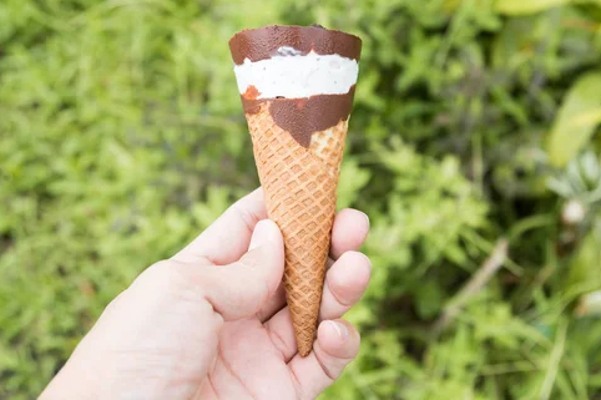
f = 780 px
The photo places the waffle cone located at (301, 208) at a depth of 12.7 inches.
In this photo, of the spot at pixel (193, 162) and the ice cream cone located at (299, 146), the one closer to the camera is the ice cream cone located at (299, 146).
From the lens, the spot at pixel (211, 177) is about 18.1 inches away.
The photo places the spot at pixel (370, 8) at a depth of 18.0 inches.
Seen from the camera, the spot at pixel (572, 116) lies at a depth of 18.9 inches.
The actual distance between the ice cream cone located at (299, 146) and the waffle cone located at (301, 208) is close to 1.1 inches.
